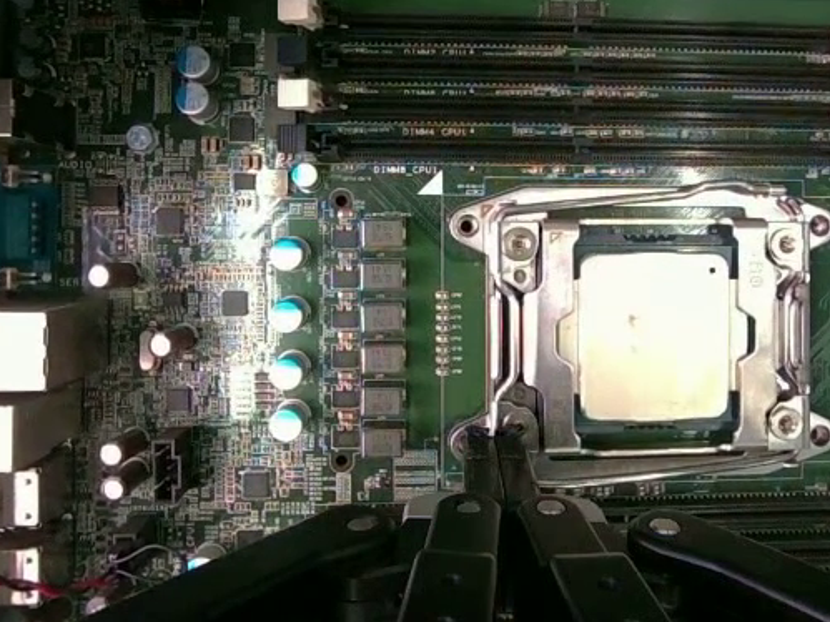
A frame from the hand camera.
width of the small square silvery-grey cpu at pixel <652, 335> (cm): 3.9
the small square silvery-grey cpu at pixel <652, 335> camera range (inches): 6.6
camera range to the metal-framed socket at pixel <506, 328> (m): 0.169
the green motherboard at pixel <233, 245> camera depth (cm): 16.9
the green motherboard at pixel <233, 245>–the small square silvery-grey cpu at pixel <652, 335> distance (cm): 10.9
